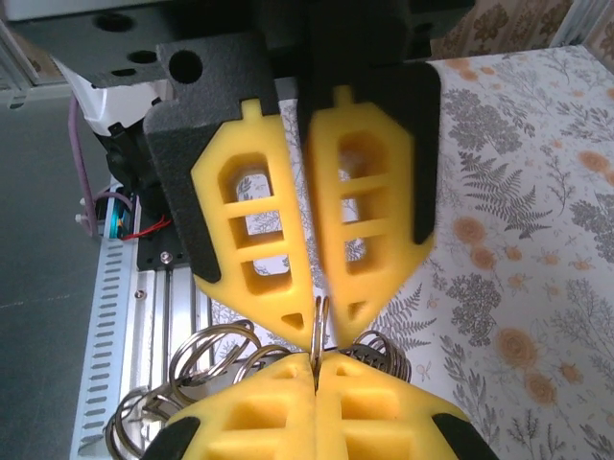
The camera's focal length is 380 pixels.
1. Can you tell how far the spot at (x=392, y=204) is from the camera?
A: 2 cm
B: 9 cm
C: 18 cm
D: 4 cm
B
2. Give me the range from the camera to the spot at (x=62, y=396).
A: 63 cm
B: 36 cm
B
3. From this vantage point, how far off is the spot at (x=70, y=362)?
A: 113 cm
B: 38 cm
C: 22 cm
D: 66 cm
B
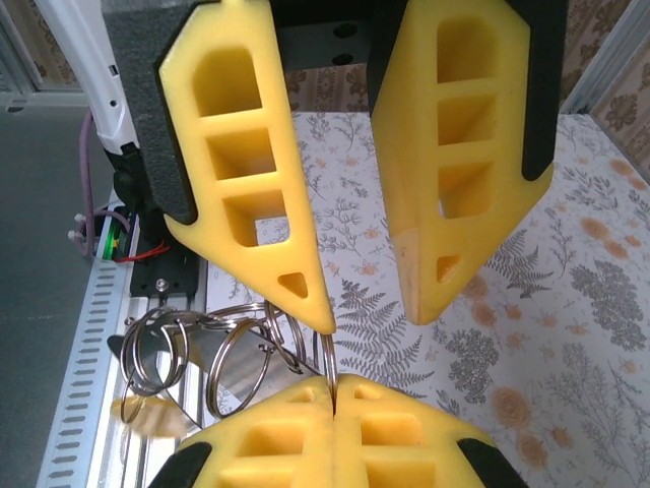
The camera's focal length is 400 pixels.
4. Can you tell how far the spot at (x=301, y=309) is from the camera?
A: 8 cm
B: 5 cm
A
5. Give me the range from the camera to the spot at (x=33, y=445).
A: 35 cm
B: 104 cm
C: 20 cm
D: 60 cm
A
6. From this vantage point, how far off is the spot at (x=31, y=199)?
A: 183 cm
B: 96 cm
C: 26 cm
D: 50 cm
D
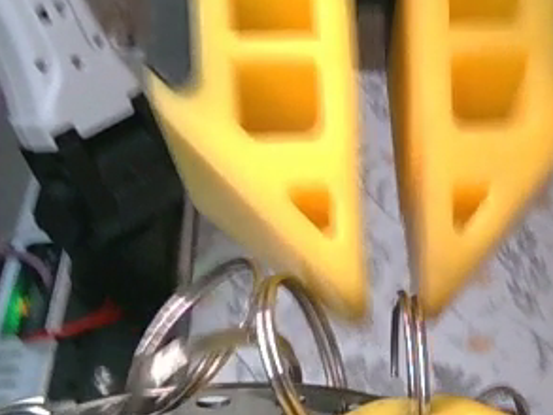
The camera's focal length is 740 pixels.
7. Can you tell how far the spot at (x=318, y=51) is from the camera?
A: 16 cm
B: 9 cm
B
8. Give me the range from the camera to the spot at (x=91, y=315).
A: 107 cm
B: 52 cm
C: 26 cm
B
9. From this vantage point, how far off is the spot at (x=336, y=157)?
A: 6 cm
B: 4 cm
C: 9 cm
C
